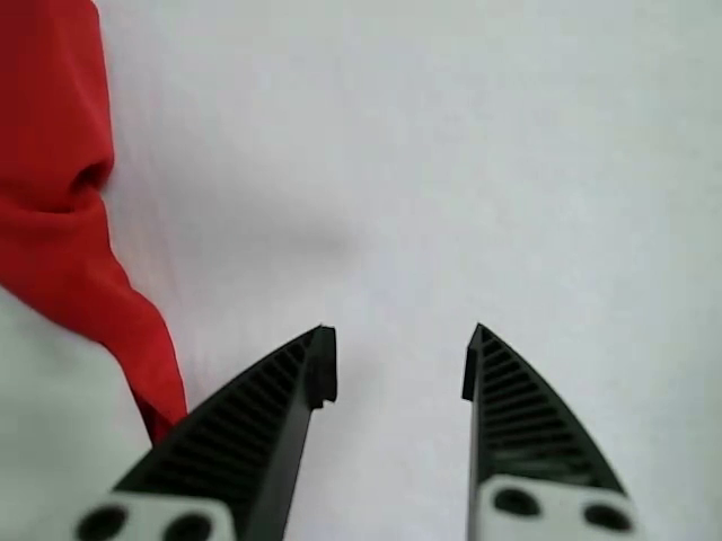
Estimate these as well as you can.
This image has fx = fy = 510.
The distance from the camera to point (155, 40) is 15 cm.
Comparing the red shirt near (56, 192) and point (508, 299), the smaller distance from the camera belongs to the red shirt near (56, 192).
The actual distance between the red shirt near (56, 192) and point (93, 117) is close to 2 cm.
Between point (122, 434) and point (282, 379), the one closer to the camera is point (282, 379).
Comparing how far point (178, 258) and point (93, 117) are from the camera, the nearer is point (93, 117).
